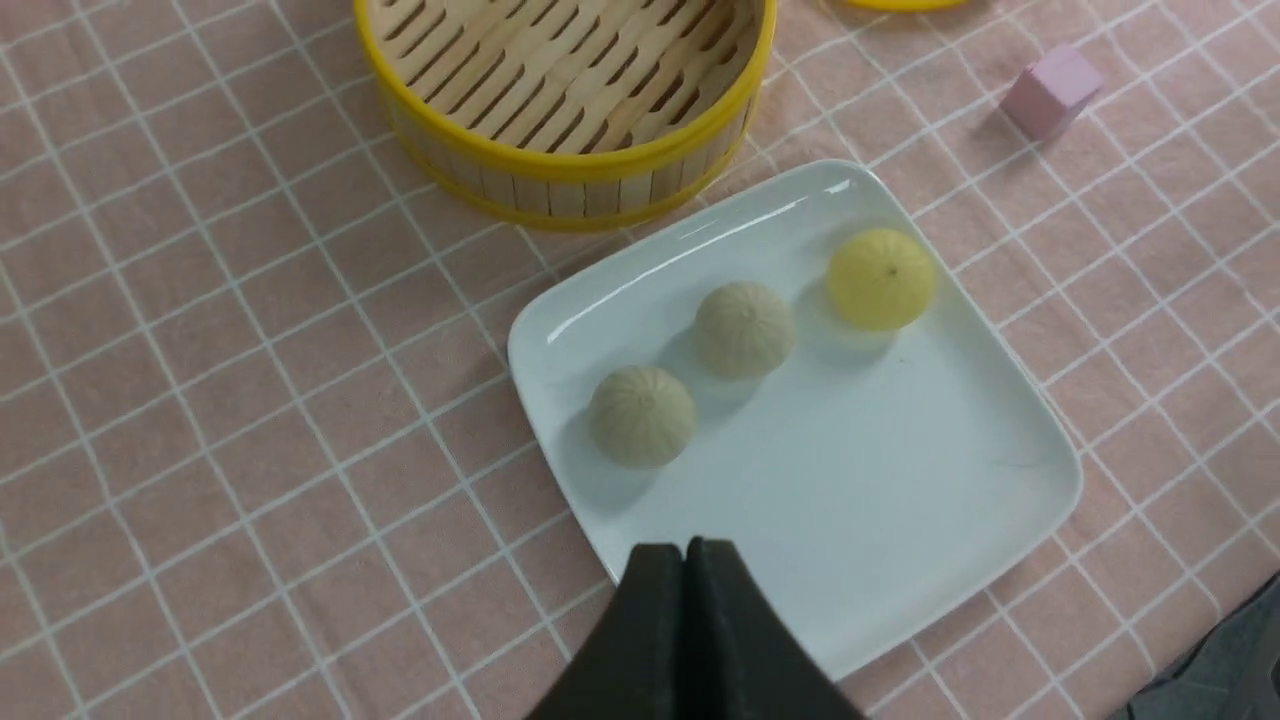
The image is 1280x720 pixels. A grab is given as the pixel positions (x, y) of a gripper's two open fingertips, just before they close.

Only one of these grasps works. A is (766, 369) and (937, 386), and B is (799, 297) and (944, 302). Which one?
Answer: B

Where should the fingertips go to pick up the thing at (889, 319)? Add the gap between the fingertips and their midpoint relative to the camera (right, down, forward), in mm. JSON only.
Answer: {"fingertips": [[813, 252], [932, 332]], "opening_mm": 76, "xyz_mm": [122, -43, 485]}

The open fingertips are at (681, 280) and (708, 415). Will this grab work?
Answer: No

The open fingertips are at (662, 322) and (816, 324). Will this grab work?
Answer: Yes

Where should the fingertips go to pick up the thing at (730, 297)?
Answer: [[676, 312], [803, 369]]

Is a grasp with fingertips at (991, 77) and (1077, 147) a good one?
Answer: Yes

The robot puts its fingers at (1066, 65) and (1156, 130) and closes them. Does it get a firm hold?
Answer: No

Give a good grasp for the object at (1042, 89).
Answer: [[1008, 74], [1080, 137]]

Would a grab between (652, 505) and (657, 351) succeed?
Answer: Yes

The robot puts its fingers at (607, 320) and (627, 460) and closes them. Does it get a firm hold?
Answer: No

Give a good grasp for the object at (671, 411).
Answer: [[568, 408], [710, 441]]

